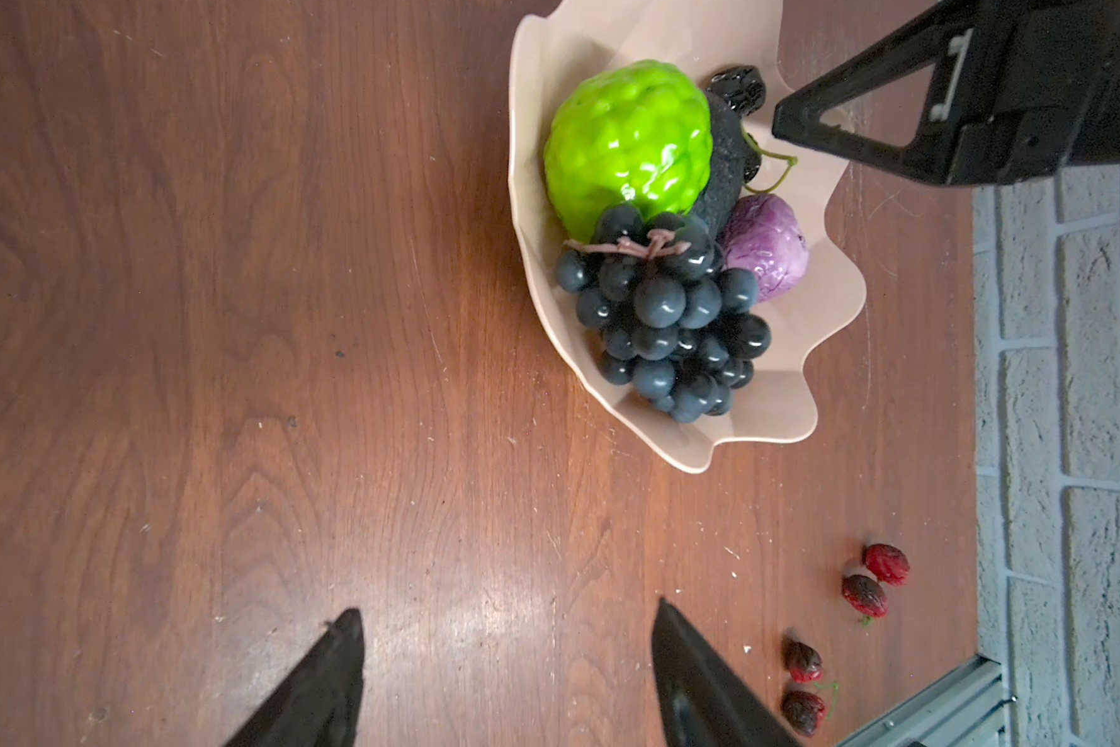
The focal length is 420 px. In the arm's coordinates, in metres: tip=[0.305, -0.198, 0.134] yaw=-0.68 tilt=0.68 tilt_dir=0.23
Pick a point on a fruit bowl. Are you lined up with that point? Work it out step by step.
Fruit bowl: pixel (707, 31)
Going straight down, the gripper lands at: (394, 507)
Offset right in the image: about 0.170 m
Offset up in the image: about 0.252 m
Image right, in the arm's axes = (cos(yaw), sin(yaw)) = (cos(-0.68), sin(-0.68)) = (0.778, -0.629)
Image up, in the arm's axes = (-sin(yaw), cos(yaw)) = (0.629, 0.778)
Move = offset right * image right + offset up * image up = 0.170 * (0.778, -0.629) + 0.252 * (0.629, 0.778) = (0.291, 0.089) m
New position = tip + move = (0.305, -0.198) + (0.291, 0.089) = (0.596, -0.109) m
Distance to move = sqrt(0.291^2 + 0.089^2) = 0.304 m
Lined up (within 0.02 m)? 0.304 >= 0.02, so no
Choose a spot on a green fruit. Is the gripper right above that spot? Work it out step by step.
Green fruit: pixel (628, 144)
Going straight down, the gripper lands at: (394, 507)
Offset right in the image: about 0.075 m
Offset up in the image: about 0.144 m
Image right, in the arm's axes = (cos(yaw), sin(yaw)) = (cos(-0.68), sin(-0.68)) = (0.778, -0.629)
Image up, in the arm's axes = (-sin(yaw), cos(yaw)) = (0.629, 0.778)
Move = offset right * image right + offset up * image up = 0.075 * (0.778, -0.629) + 0.144 * (0.629, 0.778) = (0.149, 0.065) m
New position = tip + move = (0.305, -0.198) + (0.149, 0.065) = (0.454, -0.133) m
Distance to move = sqrt(0.149^2 + 0.065^2) = 0.163 m
Lined up (within 0.02 m)? 0.163 >= 0.02, so no
